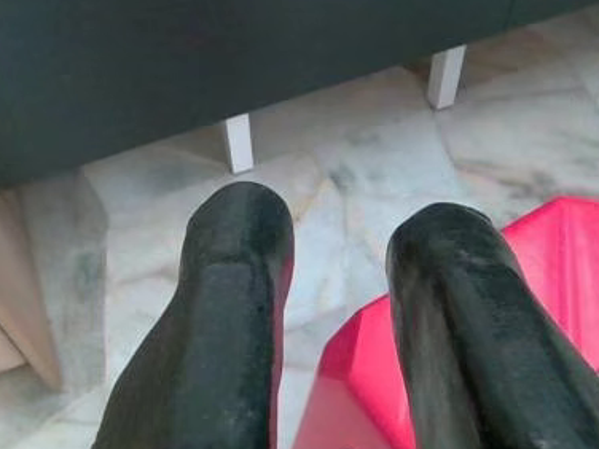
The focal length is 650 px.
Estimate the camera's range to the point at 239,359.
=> Approximately 6.4 centimetres.
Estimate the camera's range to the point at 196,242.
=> Approximately 8.7 centimetres.
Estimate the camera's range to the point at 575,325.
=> Approximately 42.0 centimetres.
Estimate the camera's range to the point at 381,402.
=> Approximately 39.3 centimetres.
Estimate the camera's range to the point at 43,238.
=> Approximately 101.1 centimetres.
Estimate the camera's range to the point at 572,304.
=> Approximately 42.9 centimetres.
